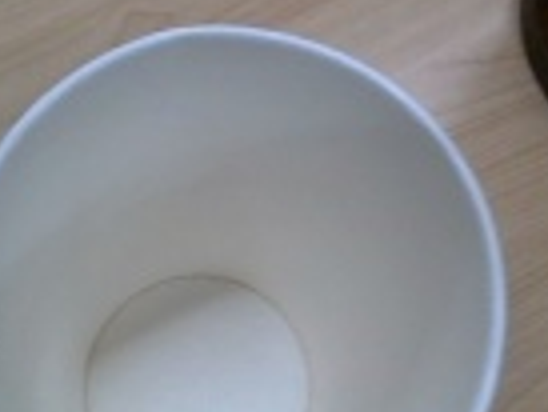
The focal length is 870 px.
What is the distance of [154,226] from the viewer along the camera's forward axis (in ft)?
0.680

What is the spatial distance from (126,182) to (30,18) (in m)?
0.110

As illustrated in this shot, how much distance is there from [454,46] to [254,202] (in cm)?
12.1

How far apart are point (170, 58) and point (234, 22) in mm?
131

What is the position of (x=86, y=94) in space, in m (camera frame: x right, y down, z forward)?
(-0.032, -0.019, 0.149)

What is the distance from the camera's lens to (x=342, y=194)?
179mm

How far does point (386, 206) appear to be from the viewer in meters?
0.170

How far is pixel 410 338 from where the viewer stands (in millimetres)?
173

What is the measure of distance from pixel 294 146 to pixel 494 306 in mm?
55

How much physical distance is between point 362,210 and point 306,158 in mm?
16

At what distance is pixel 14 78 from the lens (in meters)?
0.262

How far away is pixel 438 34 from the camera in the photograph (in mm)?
287

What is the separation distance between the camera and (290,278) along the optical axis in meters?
0.223

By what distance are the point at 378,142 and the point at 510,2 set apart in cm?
16.2

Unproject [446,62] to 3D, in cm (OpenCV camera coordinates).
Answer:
(5.7, -4.8, 28.4)

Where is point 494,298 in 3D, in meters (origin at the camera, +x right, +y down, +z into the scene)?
(0.036, 0.015, 0.140)

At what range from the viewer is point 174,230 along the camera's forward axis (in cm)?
21.4

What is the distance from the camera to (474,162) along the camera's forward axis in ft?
0.891
